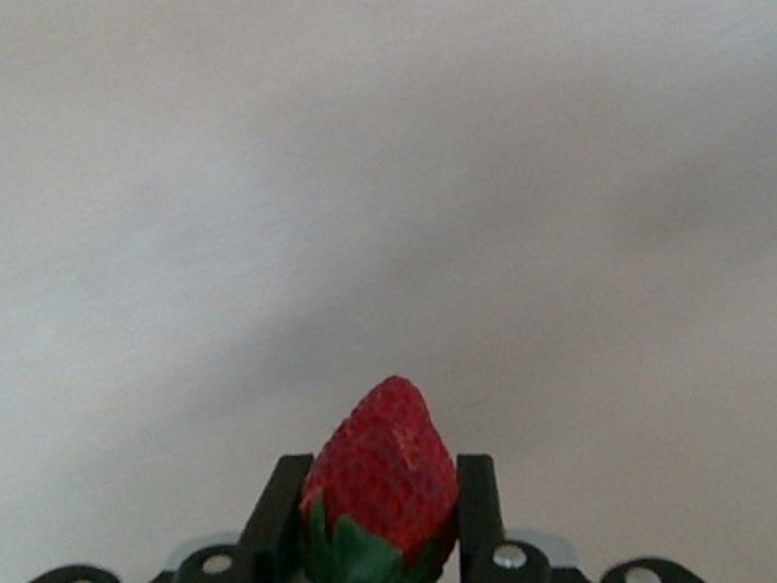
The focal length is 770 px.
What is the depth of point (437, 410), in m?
0.29
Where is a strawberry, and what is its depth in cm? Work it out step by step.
Position in the image: (379, 490)
Edges: (303, 488), (457, 488)
Apparent span = 457 - 303 = 154 px
Physical span ≈ 2.8 cm
Distance from the camera = focal length * physical span / apparent span = 770 * 2.8 / 154 = 14.0 cm
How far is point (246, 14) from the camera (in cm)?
27.0
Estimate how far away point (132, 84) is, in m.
0.28
